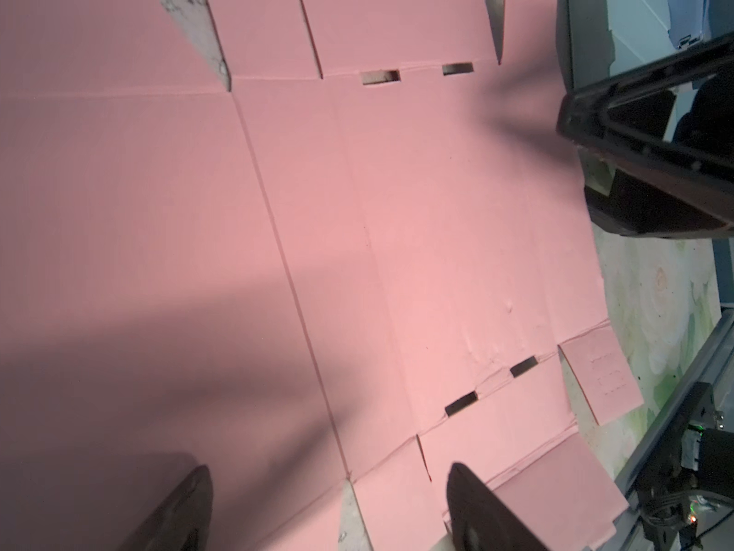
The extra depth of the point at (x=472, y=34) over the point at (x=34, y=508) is 11.6cm.
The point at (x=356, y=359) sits 12.7cm from the camera.
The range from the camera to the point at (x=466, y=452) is 16.1cm.
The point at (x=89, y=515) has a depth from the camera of 7.1cm.
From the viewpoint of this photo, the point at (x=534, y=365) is 19.7cm away.
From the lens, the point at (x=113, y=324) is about 8.0cm away.
